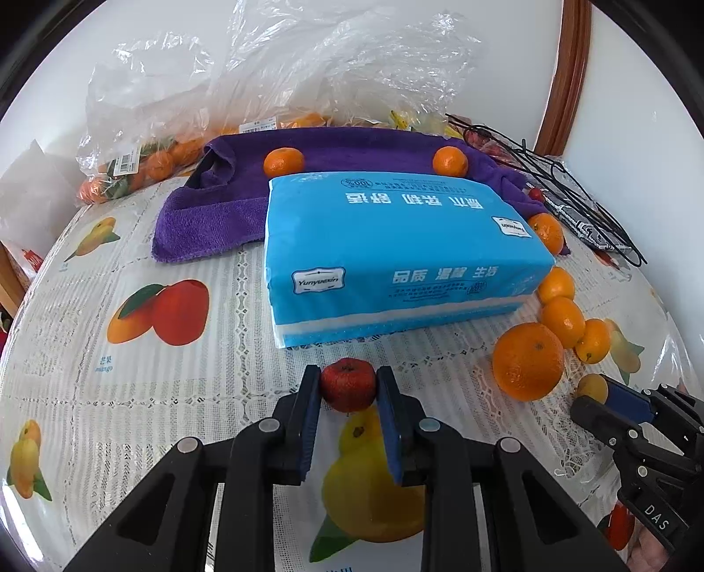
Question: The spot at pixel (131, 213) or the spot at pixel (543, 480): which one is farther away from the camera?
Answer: The spot at pixel (131, 213)

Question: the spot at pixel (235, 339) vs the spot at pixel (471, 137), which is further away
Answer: The spot at pixel (471, 137)

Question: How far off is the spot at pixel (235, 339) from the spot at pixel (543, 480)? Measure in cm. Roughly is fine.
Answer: 15 centimetres

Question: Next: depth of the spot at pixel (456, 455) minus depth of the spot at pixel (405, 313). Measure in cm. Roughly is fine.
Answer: -7 centimetres

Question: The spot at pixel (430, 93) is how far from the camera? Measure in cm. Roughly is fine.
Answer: 23 centimetres

